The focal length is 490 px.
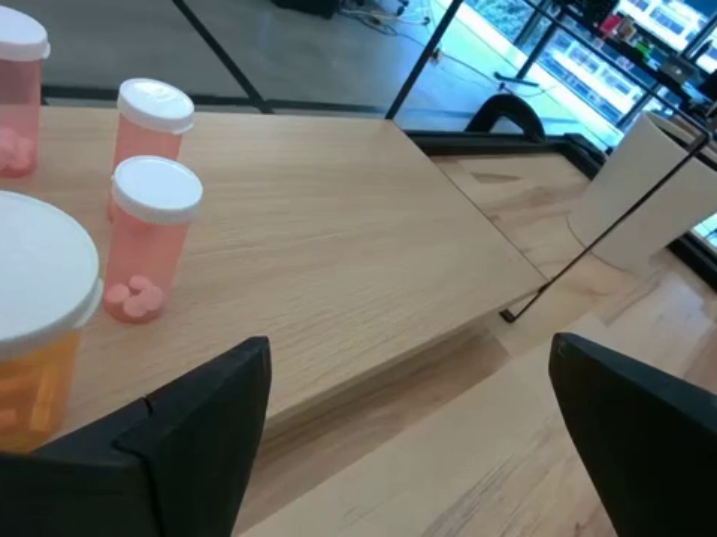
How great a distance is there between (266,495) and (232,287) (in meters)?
0.09

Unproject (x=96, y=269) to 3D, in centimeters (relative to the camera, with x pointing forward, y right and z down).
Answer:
(10.9, -5.9, 0.0)

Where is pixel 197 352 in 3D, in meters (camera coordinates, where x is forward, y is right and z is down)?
(0.189, -0.062, 0.033)

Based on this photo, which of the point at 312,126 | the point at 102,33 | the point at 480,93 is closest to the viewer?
the point at 312,126

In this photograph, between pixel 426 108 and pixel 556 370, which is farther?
pixel 426 108

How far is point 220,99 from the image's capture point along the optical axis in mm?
2086

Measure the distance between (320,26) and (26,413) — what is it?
3505 millimetres

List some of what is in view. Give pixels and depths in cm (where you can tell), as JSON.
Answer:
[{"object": "plant pot", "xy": [638, 185]}, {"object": "shelf", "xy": [333, 240], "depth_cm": 27.8}]

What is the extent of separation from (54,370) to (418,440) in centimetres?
19.9

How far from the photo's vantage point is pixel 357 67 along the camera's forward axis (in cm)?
298.3

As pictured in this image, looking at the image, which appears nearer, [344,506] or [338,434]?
[344,506]

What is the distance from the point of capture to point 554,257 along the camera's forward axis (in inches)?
20.25

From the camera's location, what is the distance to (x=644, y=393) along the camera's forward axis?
0.07 meters

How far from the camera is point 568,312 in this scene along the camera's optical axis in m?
0.43

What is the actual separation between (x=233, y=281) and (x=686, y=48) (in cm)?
410.7

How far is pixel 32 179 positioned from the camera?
0.694ft

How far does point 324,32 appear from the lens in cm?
316.4

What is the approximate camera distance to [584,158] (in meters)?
0.77
